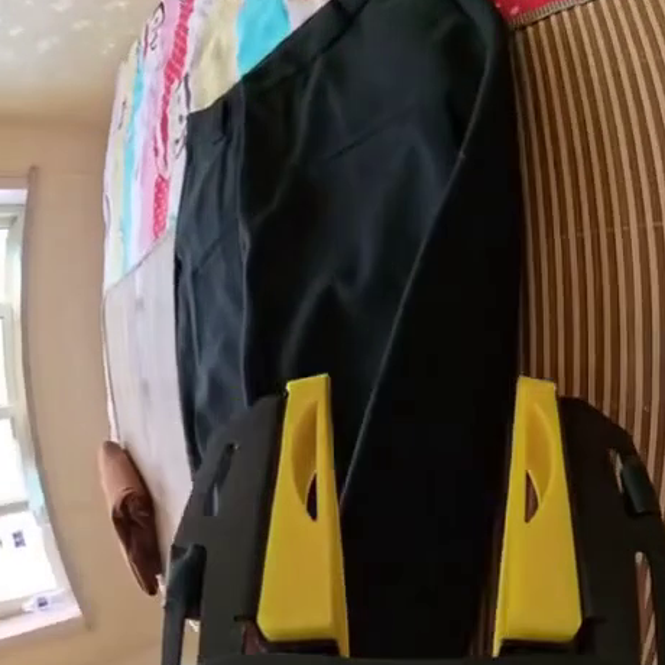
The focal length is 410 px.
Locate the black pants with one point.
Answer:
(357, 233)

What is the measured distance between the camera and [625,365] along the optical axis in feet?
0.483

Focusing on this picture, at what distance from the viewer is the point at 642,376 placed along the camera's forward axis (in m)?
0.141

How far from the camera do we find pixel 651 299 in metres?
0.139

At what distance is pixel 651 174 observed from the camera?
13.5cm

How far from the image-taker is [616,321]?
15.0cm

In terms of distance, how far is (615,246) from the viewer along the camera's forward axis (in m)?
0.149

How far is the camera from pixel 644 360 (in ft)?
0.464

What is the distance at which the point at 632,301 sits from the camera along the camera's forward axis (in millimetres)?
146
